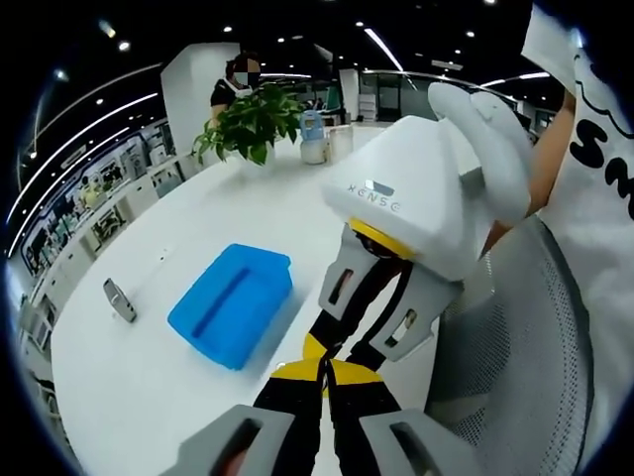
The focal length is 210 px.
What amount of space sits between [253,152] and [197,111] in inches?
99.51

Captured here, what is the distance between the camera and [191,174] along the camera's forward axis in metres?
2.589

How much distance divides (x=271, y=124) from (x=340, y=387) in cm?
67.7

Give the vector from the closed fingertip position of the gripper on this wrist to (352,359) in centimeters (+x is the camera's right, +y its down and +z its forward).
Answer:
(1.2, 1.0, 1.3)

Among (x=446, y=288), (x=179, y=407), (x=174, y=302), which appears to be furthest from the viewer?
(x=174, y=302)

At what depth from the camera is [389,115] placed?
4.201 m

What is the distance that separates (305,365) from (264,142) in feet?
2.124

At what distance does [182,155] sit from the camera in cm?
197.2

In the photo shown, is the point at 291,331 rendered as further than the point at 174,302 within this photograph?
No

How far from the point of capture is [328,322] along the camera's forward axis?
138 mm

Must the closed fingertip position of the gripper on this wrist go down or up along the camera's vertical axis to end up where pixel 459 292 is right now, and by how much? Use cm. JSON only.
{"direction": "up", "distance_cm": 4.0}

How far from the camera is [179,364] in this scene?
0.705 feet

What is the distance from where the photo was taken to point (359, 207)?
0.207ft

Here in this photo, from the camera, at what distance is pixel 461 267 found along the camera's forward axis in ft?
0.207

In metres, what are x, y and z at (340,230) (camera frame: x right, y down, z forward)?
(0.022, -0.051, 0.401)

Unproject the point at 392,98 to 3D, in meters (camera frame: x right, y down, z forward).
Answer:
(1.567, -3.887, 3.885)

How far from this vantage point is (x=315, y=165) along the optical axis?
70.8 cm

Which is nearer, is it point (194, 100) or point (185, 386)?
point (185, 386)

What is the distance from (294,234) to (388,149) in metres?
0.356

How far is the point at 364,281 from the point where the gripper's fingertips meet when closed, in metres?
0.049

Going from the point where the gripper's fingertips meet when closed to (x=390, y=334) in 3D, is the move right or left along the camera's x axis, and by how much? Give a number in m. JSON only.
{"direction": "right", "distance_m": 0.033}

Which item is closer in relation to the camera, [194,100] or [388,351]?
[388,351]

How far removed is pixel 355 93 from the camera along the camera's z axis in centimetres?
402.0

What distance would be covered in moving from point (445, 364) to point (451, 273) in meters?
0.217

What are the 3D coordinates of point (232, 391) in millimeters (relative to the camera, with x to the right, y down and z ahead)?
(-117, 162, 195)

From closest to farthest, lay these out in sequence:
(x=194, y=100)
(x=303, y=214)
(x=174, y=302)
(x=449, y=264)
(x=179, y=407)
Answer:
(x=449, y=264)
(x=179, y=407)
(x=174, y=302)
(x=303, y=214)
(x=194, y=100)

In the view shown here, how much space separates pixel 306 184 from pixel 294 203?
0.369ft
